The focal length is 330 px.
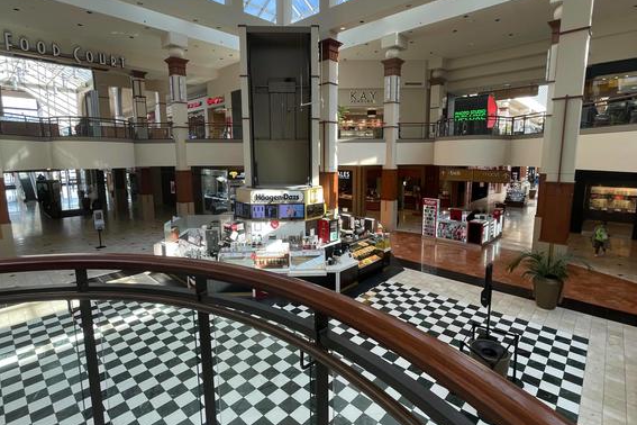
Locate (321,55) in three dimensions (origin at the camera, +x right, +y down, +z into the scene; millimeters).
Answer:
(125, -5860, 12177)

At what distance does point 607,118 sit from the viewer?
8462 millimetres

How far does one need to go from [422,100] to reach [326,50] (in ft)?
23.3

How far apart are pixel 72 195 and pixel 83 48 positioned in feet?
37.0

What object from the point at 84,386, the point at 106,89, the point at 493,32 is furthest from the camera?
the point at 106,89

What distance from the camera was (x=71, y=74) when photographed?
61.5ft

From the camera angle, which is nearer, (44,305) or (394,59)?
(44,305)

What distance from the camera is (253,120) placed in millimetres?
12133

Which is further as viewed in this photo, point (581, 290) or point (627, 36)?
point (627, 36)

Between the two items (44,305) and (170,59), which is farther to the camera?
(170,59)

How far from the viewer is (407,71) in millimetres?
16791

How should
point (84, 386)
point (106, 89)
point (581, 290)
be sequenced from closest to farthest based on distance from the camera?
point (84, 386) < point (581, 290) < point (106, 89)

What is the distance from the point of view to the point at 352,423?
3413 millimetres

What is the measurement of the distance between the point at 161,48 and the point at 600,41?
56.7 ft

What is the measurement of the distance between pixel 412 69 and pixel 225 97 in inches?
419

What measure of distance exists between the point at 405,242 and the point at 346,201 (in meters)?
7.23

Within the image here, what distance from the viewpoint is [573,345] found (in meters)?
5.82

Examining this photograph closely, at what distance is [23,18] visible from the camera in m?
10.7

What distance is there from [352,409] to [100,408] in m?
2.18

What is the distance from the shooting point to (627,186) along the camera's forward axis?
41.7ft

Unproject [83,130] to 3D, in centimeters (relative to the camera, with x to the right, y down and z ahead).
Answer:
(-857, -300, 1214)

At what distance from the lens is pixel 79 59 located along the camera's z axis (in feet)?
46.0

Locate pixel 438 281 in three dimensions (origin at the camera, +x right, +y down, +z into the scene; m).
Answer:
(3.10, 1.76, 8.70)
